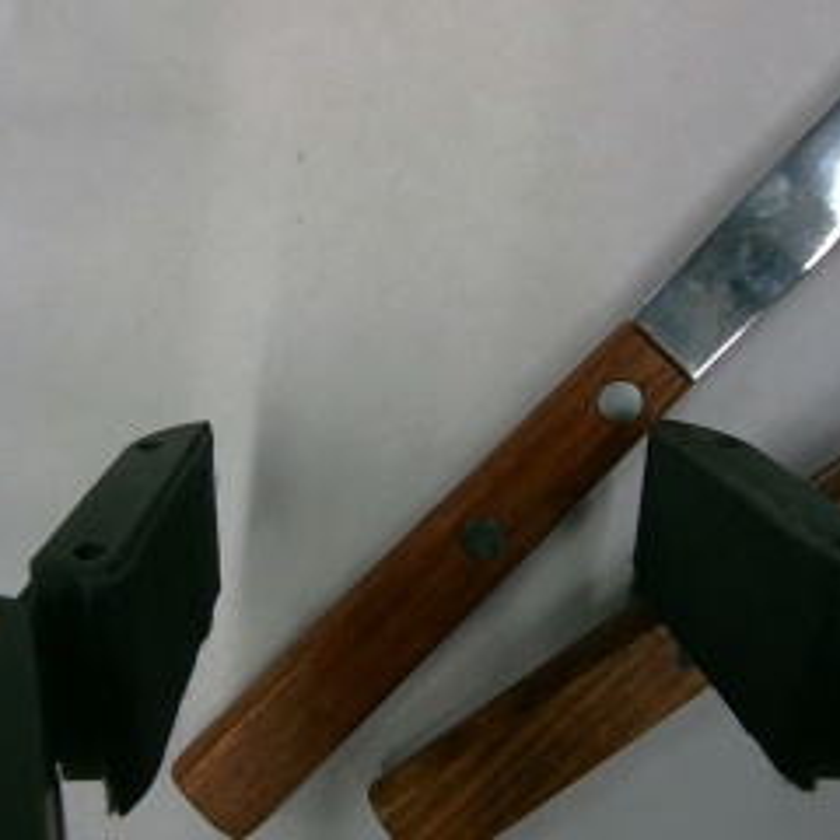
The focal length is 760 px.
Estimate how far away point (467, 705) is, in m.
0.119
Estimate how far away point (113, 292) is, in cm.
11.9
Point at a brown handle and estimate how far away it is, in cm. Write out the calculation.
Pixel: (239, 768)
Endpoints: (396, 543), (464, 613)
Size in the image = sqrt((464 - 396)^2 + (613 - 543)^2) = 98 px
Real size: about 1.4 cm
Distance from the camera = focal length * real size / size in the image = 760 * 1.4 / 98 = 10.9 cm
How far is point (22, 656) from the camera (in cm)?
6.0
